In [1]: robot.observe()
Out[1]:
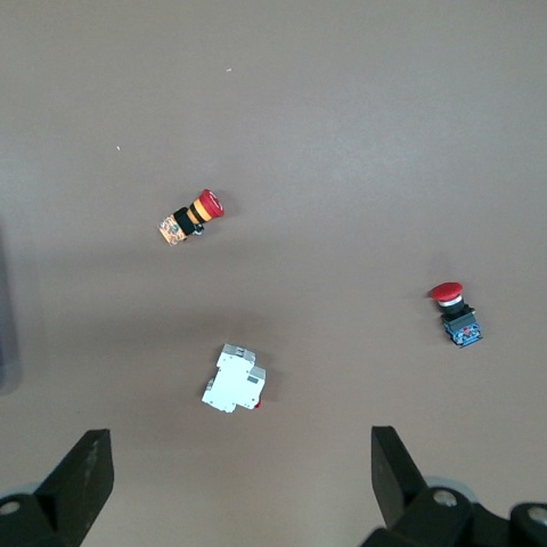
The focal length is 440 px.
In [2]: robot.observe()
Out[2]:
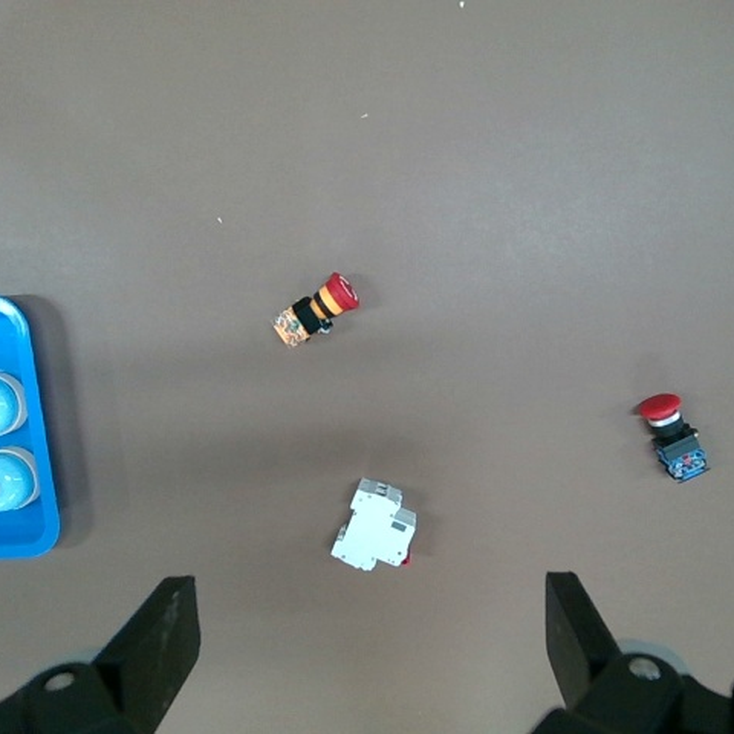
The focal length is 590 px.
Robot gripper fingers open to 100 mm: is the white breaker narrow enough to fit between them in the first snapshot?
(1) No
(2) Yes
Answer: (2) Yes
